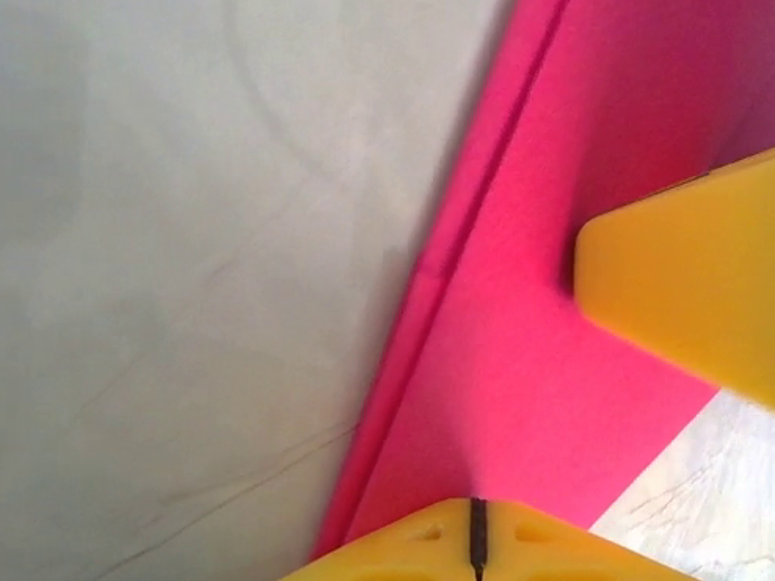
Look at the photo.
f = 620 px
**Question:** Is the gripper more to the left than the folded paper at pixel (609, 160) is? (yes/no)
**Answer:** Yes

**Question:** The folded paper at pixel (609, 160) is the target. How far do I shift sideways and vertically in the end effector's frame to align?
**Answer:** Go 2.1 centimeters to the right and 5.0 centimeters up.

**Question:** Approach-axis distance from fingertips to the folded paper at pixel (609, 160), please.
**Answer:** 3.0 centimeters from the fingertips.

